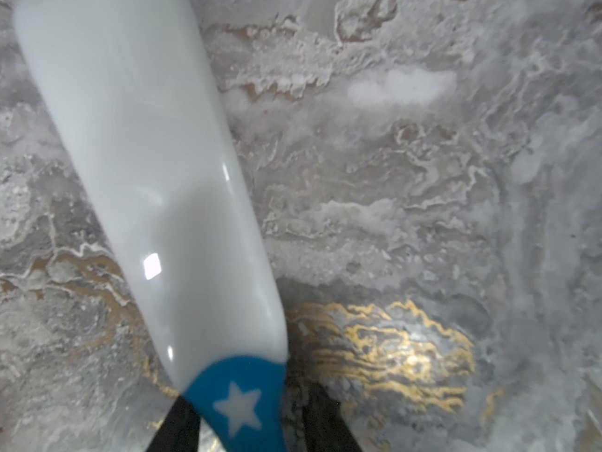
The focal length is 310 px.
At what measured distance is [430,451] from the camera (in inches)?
4.32

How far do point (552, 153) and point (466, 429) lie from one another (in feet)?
0.283

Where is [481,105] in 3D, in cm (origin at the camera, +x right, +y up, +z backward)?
(5.7, 3.6, -11.2)

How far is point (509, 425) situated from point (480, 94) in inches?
3.91

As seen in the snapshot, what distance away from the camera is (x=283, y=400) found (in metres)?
0.106

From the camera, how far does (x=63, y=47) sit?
0.072m

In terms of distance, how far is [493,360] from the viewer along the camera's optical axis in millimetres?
111

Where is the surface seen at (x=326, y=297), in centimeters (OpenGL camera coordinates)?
(0.8, -2.2, -10.8)

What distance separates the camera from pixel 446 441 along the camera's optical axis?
0.361 ft

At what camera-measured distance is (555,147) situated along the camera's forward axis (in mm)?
113

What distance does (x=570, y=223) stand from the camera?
0.370ft

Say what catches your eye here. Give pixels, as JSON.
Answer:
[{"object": "brush", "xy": [153, 185]}]

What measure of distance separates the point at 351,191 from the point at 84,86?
8.4cm

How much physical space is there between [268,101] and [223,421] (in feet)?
0.305

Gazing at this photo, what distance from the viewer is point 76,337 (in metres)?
0.101
